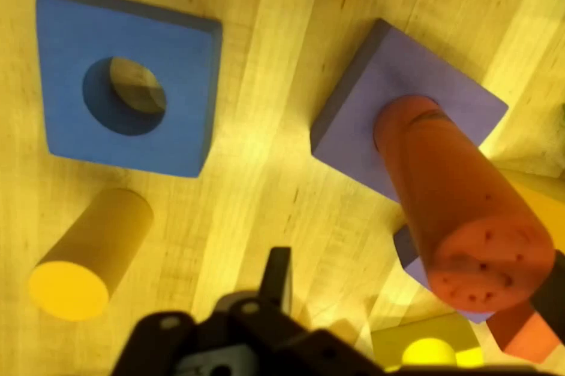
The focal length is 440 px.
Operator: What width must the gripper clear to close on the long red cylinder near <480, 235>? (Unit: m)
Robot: 0.035
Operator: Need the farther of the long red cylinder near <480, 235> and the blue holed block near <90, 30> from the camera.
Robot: blue holed block
